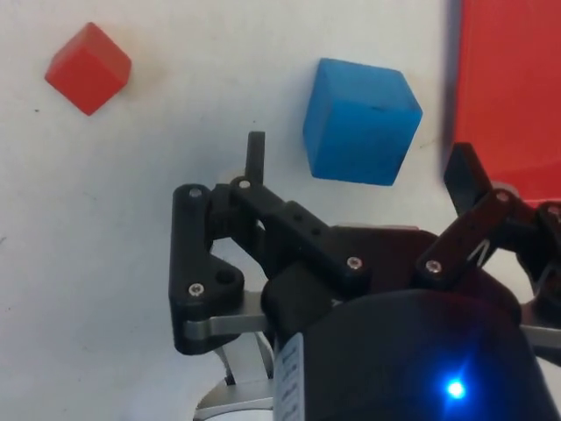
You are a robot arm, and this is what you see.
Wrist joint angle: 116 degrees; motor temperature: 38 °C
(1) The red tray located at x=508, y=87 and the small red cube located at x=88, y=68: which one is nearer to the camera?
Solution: The small red cube.
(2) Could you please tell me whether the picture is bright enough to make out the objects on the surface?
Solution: Yes, the surface is well lit and the objects on it are easy to make out.
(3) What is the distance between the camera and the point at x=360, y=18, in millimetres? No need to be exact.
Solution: 291 mm.
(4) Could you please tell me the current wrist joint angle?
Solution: 116 degrees
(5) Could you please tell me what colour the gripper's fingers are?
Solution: The gripper's fingers are black.
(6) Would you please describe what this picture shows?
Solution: A black robotic gripper is seen from above over a pale surface, with a small red cube, a larger blue cube and part of a flat red object nearby.
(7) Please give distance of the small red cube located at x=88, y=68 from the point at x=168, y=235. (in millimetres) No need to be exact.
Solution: 143 mm.
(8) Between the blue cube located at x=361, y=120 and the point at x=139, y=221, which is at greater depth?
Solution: The point at x=139, y=221.
